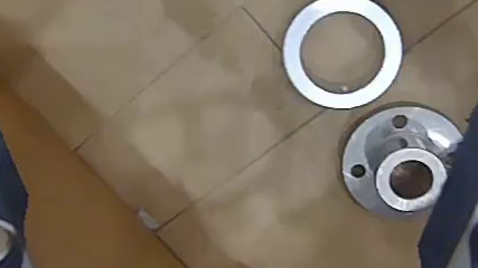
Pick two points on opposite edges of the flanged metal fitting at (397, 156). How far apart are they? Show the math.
Real span ≈ 5.5 cm
Edge pixels: (375, 213), (417, 105)
Span in pixels = √((417 − 375)² + (213 − 105)²) = 116 px
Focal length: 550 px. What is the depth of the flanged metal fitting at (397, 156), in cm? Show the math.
Depth = focal length × real span ÷ span in pixels = 550 × 5.5 ÷ 116 = 26.1 cm
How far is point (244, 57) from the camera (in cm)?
25.3
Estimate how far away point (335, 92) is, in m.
0.251
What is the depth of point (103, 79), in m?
0.261
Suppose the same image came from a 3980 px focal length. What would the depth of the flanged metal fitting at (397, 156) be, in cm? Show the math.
Depth = focal length × real span ÷ span in pixels = 3980 × 5.5 ÷ 116 = 188.7 cm
